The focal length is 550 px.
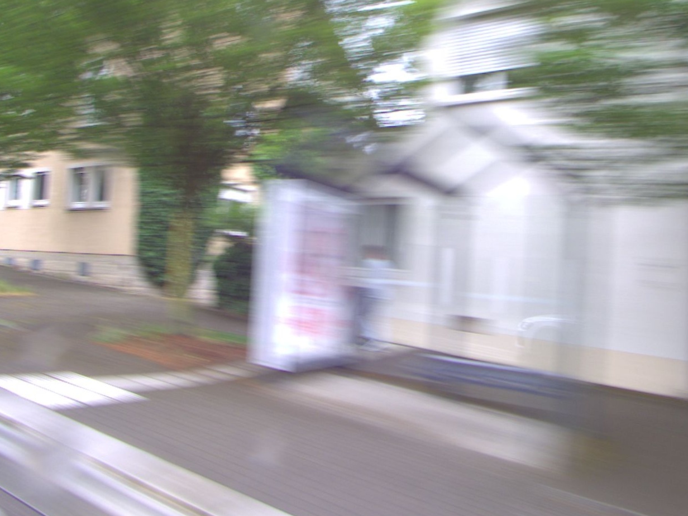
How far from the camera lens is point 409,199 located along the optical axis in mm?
9914

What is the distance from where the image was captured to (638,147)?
11.9 feet

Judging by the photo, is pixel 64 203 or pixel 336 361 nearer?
pixel 336 361

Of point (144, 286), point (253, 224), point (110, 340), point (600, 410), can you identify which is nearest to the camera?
point (600, 410)

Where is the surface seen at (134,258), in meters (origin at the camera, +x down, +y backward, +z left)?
(0.01, -14.31, 5.28)

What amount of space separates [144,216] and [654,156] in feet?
41.6

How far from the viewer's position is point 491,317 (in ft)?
29.1

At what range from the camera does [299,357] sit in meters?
6.30

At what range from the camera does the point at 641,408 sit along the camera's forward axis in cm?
673

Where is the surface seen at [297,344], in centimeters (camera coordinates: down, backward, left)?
(94, -626, 52)

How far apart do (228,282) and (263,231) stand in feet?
4.28

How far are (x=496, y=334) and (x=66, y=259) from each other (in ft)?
41.6

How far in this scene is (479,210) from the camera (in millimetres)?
9152

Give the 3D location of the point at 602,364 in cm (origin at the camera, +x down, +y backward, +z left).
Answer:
(153, -790, -382)

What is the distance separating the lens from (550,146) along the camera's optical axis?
412 centimetres

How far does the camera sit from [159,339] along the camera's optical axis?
7.80m

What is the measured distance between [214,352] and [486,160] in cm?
523

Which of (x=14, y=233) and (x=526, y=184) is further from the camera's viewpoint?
(x=14, y=233)

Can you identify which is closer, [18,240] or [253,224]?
[253,224]

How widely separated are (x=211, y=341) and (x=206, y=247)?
833cm

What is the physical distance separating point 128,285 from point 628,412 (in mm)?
11925

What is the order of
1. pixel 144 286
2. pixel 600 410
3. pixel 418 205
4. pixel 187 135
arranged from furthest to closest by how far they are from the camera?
pixel 144 286 > pixel 418 205 > pixel 187 135 > pixel 600 410

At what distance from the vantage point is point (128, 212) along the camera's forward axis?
14.5 metres
